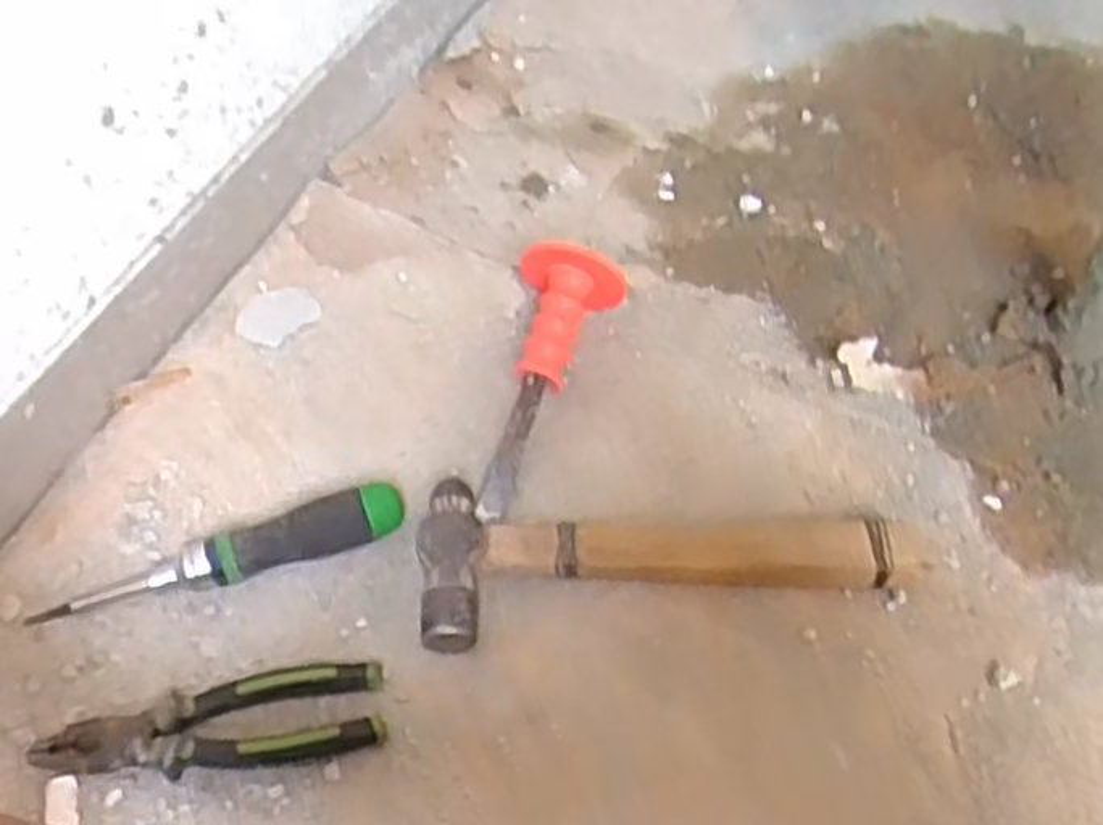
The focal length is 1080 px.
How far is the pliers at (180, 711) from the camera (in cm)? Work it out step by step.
Edges: (31, 747), (377, 689)
Actual size parallel to the image plane ≈ 19.7 cm
Apparent size = √((377 − 31)² + (747 − 689)²) = 351 px
Depth = focal length × actual size / apparent size = 1080 × 19.7 / 351 = 60.6 cm
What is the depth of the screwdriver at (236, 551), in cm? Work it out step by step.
Edges: (26, 623), (402, 499)
Actual size parallel to the image plane ≈ 24.1 cm
Apparent size = √((402 − 26)² + (623 − 499)²) = 396 px
Depth = focal length × actual size / apparent size = 1080 × 24.1 / 396 = 65.7 cm
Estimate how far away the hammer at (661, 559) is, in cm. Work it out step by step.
Edges: (417, 559), (908, 559)
Actual size parallel to the image plane ≈ 30.4 cm
Apparent size = 908 − 417 = 491 px
Depth = focal length × actual size / apparent size = 1080 × 30.4 / 491 = 66.9 cm
